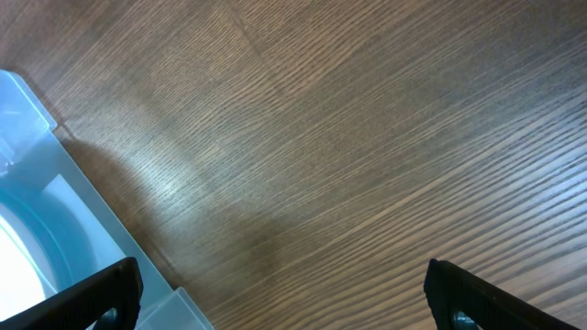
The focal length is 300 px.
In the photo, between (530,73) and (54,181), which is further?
(54,181)

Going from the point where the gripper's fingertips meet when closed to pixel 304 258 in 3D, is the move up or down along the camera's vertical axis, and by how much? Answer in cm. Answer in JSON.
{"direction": "down", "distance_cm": 5.1}

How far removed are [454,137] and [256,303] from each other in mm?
234

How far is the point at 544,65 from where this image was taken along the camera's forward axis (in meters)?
0.211

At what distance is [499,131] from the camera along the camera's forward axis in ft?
0.736

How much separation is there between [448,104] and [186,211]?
24.6cm

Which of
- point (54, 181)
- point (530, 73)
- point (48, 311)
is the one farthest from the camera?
point (54, 181)

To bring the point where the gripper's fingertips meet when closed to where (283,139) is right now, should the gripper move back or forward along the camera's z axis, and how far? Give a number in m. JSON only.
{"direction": "forward", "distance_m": 0.160}

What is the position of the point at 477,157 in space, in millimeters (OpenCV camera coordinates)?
(145, -5, 231)

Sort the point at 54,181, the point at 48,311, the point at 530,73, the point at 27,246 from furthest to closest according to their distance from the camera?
1. the point at 54,181
2. the point at 27,246
3. the point at 530,73
4. the point at 48,311

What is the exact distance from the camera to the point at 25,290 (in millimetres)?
271

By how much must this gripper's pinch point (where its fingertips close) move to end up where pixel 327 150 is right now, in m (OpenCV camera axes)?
(0.031, -0.046, 0.156)

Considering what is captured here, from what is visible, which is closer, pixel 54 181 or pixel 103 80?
pixel 103 80

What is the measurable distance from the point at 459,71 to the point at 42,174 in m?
0.394

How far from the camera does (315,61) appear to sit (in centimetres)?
23.9

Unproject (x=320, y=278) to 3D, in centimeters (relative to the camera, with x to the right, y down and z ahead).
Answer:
(2.7, 10.5, 27.4)

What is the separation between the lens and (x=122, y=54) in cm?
26.6

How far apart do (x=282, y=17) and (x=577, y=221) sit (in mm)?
278

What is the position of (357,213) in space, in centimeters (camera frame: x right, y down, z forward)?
(5.7, 4.2, 25.6)

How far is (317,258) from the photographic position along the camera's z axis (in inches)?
10.66

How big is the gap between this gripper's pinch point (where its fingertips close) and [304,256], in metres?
0.185

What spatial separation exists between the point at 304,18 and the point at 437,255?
22.4 centimetres

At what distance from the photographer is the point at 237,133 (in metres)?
0.262

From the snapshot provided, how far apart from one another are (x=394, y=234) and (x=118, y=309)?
0.221m

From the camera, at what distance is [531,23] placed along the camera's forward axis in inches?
8.18

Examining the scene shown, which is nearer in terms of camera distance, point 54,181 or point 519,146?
point 519,146

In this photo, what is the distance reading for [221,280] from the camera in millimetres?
293
